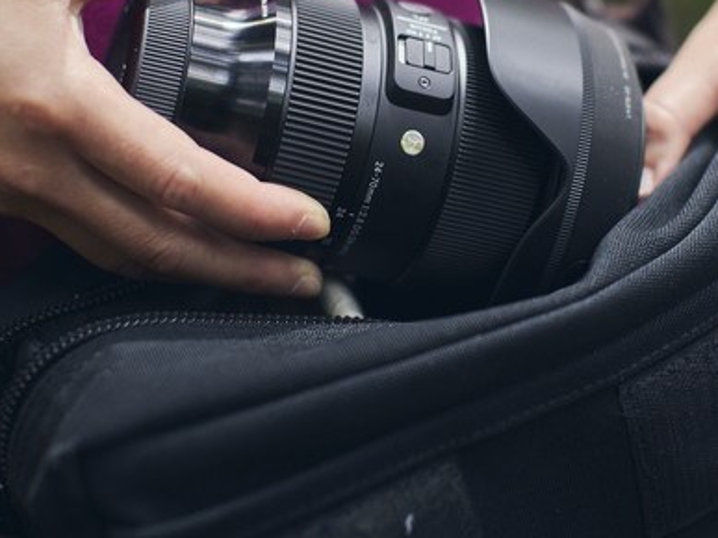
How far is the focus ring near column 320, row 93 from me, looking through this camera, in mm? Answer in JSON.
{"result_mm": 495}
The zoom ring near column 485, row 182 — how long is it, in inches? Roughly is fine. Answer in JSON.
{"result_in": 3}
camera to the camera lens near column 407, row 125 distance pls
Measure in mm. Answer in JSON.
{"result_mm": 506}
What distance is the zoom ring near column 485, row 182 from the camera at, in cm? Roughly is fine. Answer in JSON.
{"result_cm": 51}
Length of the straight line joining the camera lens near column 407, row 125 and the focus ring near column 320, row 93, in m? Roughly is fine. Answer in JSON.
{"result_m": 0.03}
